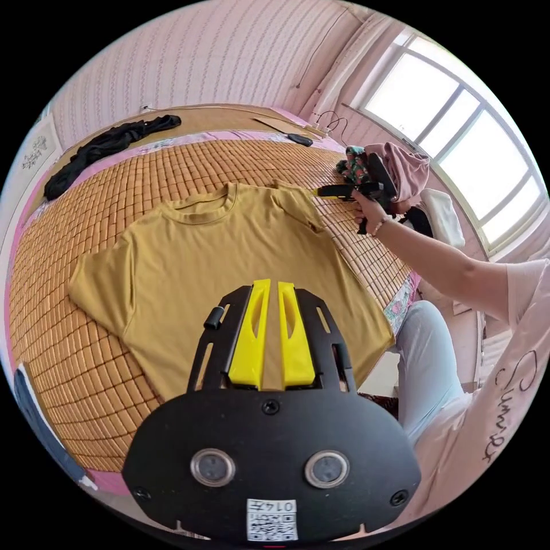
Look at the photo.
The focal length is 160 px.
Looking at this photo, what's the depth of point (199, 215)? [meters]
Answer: 0.359 m
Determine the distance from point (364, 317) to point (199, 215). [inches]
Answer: 19.7 in
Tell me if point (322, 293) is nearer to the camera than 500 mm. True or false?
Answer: True
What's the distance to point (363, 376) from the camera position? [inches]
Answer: 12.7 in
